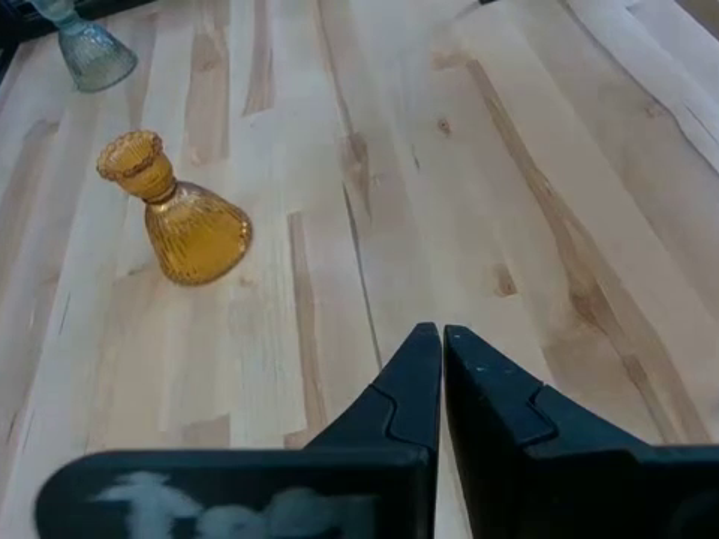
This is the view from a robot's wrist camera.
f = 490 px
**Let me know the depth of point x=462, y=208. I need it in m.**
0.317m

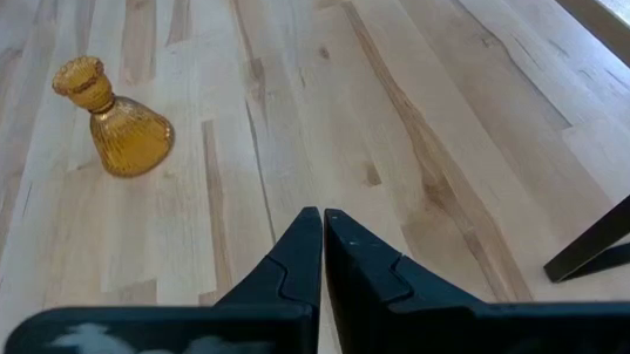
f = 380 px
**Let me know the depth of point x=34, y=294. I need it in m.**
0.274m

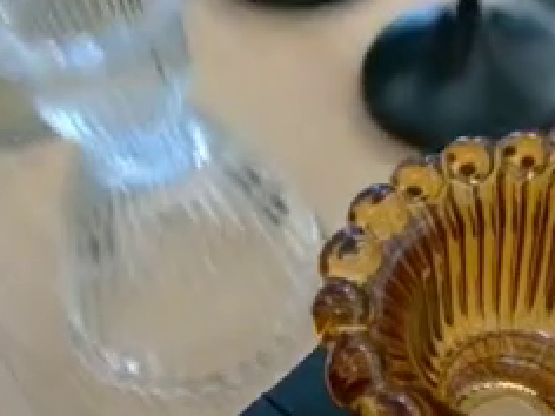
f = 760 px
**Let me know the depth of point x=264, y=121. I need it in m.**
0.246m

